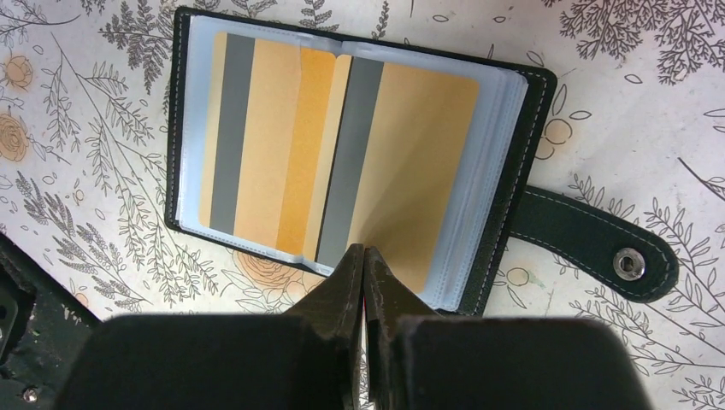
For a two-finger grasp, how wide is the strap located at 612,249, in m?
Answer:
That'd be about 0.021 m.
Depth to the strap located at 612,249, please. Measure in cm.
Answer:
11.4 cm, roughly.
